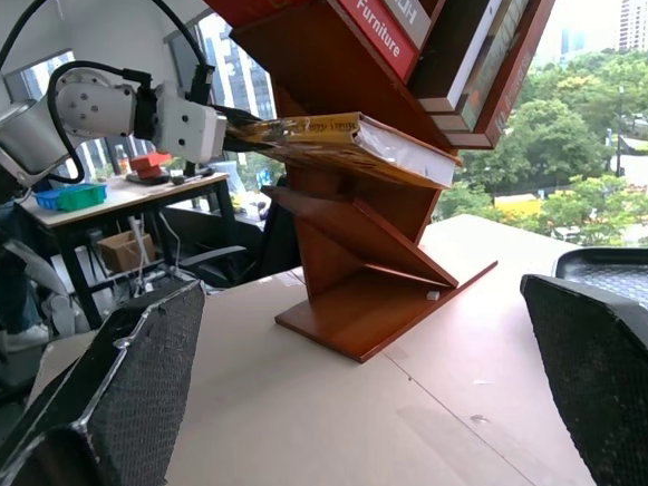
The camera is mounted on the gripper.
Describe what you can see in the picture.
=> A white robot arm holds a thick yellowish book at a slanted reddish-brown wooden bookshelf on a table, with more books above, an office desk behind and trees outside the windows.
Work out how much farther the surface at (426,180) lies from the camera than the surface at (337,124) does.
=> roughly 9.9 centimetres
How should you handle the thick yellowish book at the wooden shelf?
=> Grip it firmly and keep it level.
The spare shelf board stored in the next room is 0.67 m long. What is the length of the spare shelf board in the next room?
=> The spare shelf board is 0.67 m long.
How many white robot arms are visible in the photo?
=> There is one white robot arm.
